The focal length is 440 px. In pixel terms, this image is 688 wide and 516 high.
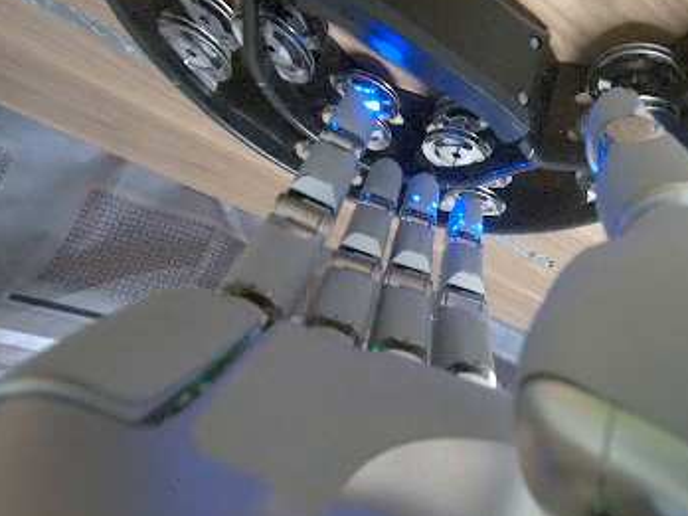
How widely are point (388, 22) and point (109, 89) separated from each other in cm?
31.3

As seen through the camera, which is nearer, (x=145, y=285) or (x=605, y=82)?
(x=605, y=82)

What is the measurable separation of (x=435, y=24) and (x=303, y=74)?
76 millimetres

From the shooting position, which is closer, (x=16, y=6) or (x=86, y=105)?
(x=16, y=6)

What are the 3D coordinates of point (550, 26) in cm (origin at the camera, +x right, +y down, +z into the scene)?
(8.2, -8.5, 16.0)

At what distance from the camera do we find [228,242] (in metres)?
0.557

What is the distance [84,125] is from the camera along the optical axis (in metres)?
0.481

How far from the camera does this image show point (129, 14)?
7.45 inches

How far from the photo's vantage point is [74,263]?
509mm

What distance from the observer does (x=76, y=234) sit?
523 millimetres

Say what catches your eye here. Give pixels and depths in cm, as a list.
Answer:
- tambourine (396, 24): 13.9 cm

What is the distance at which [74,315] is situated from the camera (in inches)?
19.27

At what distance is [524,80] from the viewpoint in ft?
0.500

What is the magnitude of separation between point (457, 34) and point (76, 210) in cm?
49.5

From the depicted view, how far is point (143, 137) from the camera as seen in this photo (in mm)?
455

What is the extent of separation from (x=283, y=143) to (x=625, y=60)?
0.598ft

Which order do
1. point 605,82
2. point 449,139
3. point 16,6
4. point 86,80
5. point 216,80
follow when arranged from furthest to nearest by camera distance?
point 86,80
point 16,6
point 216,80
point 449,139
point 605,82

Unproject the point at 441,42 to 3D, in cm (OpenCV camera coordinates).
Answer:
(3.3, -6.6, 14.1)
